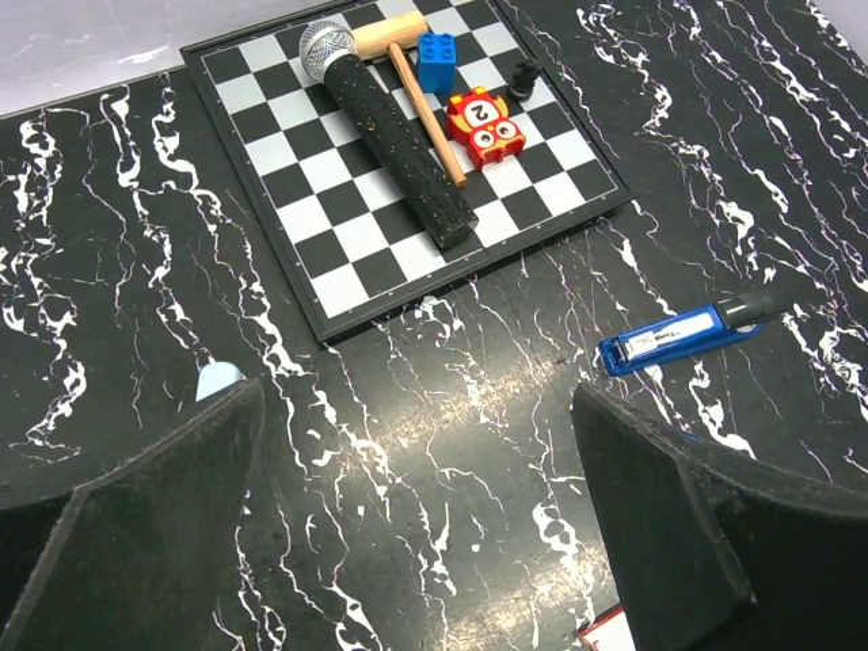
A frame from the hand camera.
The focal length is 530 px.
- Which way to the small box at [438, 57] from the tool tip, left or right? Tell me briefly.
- Going by the photo, right.
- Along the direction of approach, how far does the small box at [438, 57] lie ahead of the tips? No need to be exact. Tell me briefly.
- Approx. 399 mm.
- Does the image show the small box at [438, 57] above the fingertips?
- Yes.
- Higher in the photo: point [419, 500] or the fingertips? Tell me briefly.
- In the photo, the fingertips appear higher than point [419, 500].
